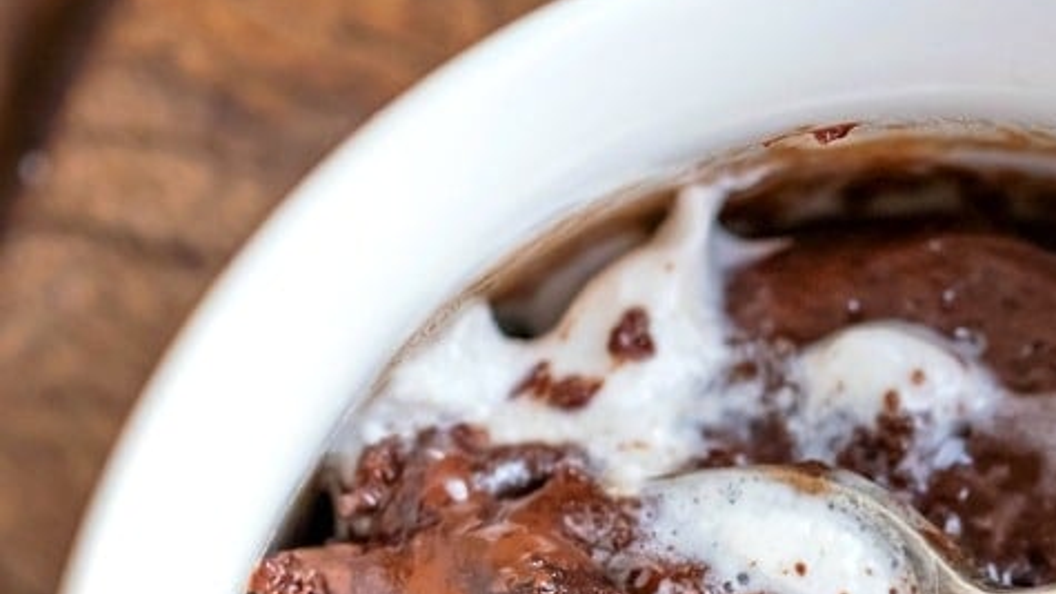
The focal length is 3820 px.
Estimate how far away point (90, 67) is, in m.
0.23
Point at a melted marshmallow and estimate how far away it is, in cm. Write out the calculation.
Pixel: (672, 372)
Edge pixels: (383, 379), (992, 372)
Apparent size = √((992 − 383)² + (379 − 372)²) = 609 px
Real size ≈ 3.1 cm
Distance from the camera = focal length × real size / apparent size = 3820 × 3.1 / 609 = 19.4 cm
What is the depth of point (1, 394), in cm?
22.4
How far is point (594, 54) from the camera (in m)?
0.18
